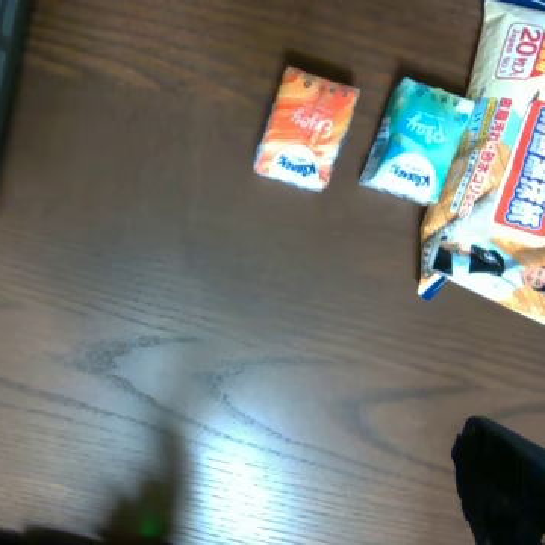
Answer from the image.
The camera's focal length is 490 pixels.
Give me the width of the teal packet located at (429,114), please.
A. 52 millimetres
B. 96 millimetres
A. 52 millimetres
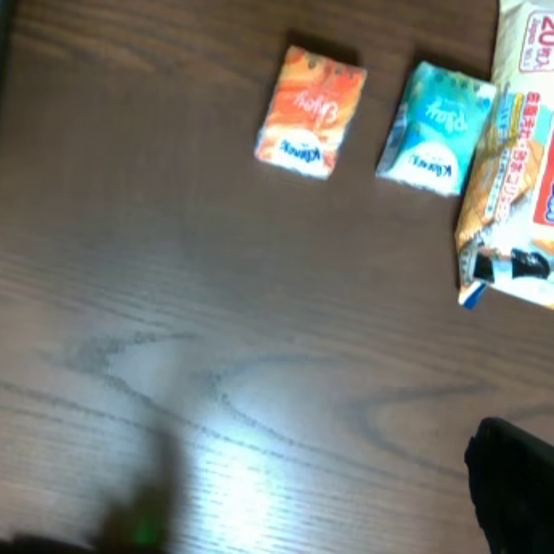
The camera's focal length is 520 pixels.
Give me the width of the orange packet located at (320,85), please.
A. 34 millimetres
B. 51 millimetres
B. 51 millimetres
